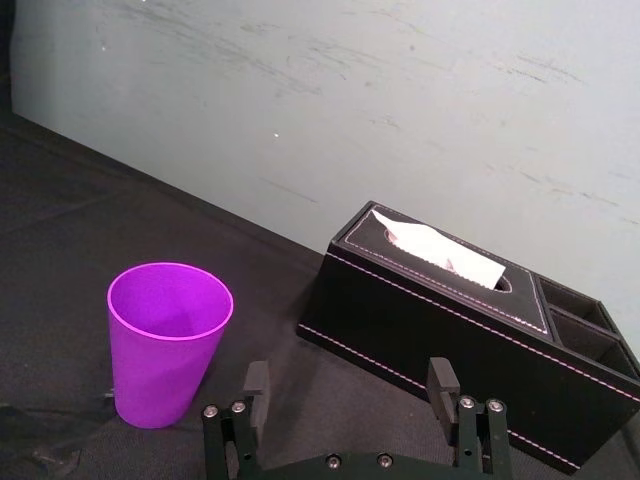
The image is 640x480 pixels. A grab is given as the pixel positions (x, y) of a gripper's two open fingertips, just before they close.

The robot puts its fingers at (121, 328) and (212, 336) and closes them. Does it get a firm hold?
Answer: No

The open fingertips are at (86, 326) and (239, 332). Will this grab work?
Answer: Yes

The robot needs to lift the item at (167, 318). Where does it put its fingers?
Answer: [[84, 328], [242, 340]]

